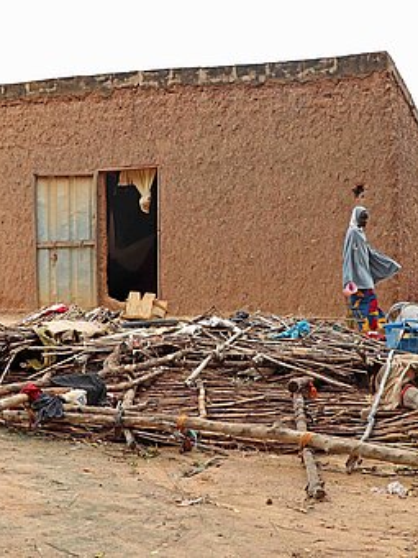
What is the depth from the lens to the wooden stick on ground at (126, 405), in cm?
452.7
